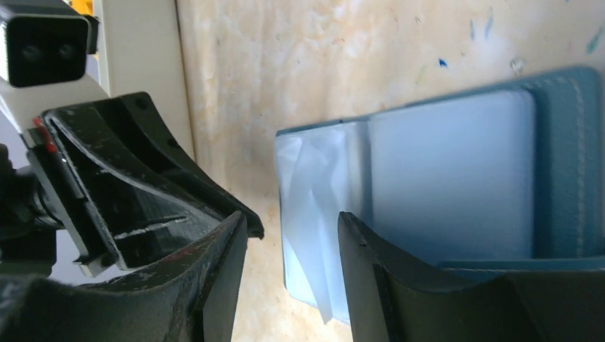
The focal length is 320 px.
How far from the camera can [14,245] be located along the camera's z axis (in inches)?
9.15

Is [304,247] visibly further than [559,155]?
Yes

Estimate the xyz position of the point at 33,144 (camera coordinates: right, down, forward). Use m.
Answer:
(-0.143, -0.014, 0.165)

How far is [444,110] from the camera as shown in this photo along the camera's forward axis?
0.104 meters

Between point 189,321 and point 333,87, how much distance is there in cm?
13.2

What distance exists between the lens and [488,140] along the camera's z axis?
0.305 ft

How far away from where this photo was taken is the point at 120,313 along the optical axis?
0.150 ft

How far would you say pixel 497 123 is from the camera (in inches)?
3.57

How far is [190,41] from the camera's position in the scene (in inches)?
13.85

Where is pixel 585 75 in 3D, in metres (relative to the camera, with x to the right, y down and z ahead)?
(0.077, -0.026, 0.084)

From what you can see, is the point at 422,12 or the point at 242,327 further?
the point at 242,327

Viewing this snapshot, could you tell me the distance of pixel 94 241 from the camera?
18.4 centimetres

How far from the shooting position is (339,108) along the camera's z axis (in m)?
0.165

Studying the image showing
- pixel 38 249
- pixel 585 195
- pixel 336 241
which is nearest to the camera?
pixel 585 195

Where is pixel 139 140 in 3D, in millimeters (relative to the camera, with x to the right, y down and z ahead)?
(-100, -19, 192)

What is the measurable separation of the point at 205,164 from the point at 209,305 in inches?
10.42

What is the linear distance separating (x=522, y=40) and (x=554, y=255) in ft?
0.214

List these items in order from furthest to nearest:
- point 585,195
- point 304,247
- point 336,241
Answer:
1. point 304,247
2. point 336,241
3. point 585,195

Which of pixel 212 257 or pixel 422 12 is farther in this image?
pixel 422 12

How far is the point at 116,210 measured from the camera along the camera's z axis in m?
0.178

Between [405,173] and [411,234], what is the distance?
2.3cm

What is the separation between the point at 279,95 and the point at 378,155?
0.104 meters

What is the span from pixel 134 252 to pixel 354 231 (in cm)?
13.9
